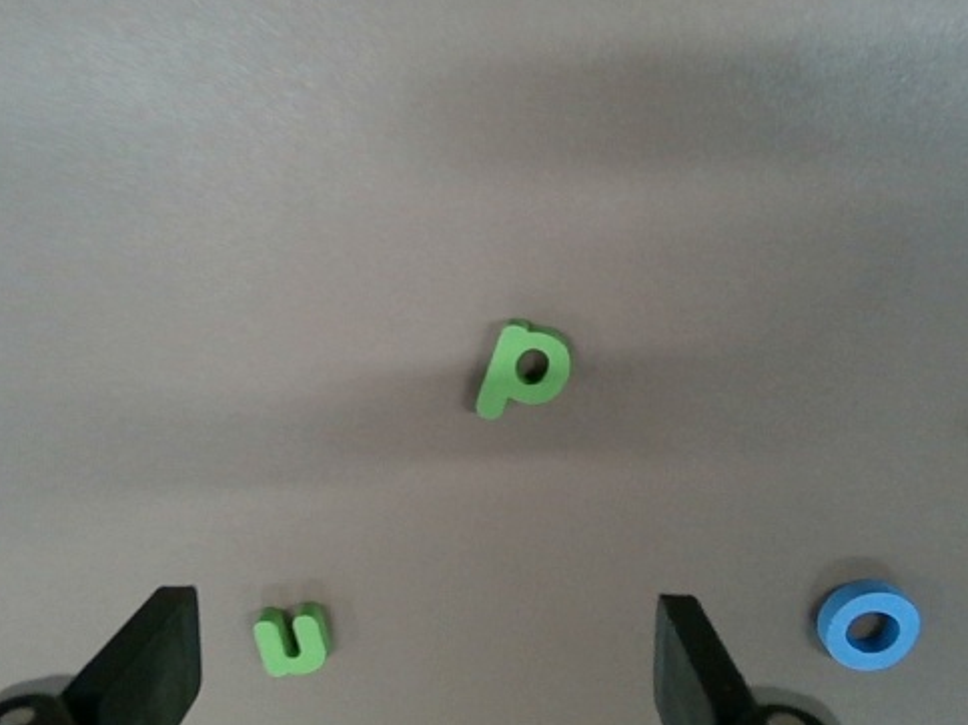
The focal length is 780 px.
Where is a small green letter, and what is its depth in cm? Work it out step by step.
Pixel: (291, 639)
Edge pixels: (256, 644), (332, 636)
Span in the image = √((332 − 256)² + (644 − 636)²) = 76 px
True span ≈ 2.7 cm
Depth = focal length × true span / span in the image = 780 × 2.7 / 76 = 27.7 cm
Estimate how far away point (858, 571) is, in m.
0.273
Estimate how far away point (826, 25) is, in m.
0.221
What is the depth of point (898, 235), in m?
0.238
